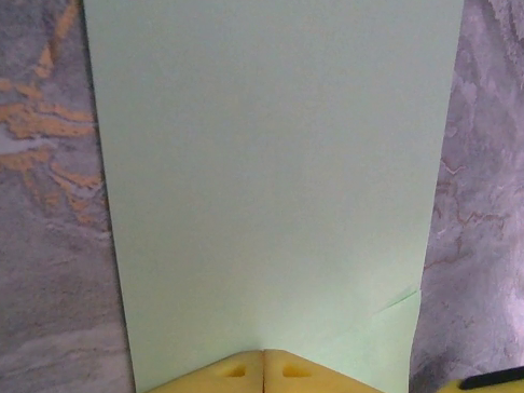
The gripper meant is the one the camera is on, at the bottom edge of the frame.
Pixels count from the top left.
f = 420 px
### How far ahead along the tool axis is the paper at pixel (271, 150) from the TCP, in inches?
0.5

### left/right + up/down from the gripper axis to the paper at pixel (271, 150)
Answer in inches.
0.1 to the right, then 1.9 up

